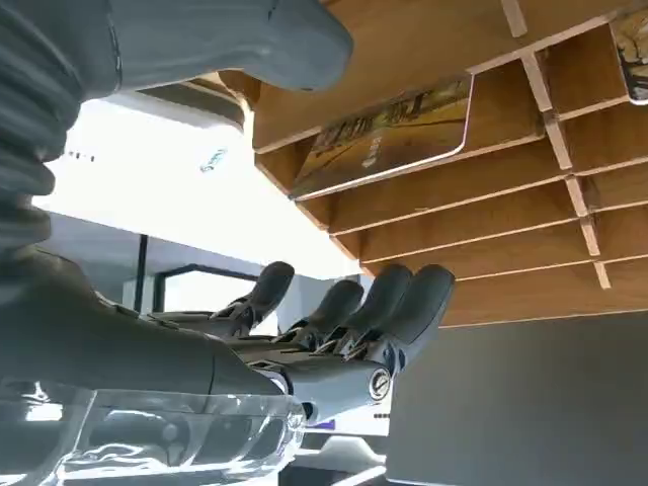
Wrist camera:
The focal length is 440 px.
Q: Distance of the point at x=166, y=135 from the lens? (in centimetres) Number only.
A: 25.6
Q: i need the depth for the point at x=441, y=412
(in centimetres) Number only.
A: 31.1
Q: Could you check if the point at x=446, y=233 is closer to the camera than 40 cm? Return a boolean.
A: True
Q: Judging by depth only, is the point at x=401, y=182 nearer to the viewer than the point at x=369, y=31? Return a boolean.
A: False
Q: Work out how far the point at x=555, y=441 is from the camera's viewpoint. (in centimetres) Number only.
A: 26.2
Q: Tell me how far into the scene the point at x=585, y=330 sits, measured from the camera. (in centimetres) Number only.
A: 28.6
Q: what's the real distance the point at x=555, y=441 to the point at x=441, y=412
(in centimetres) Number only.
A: 7.6
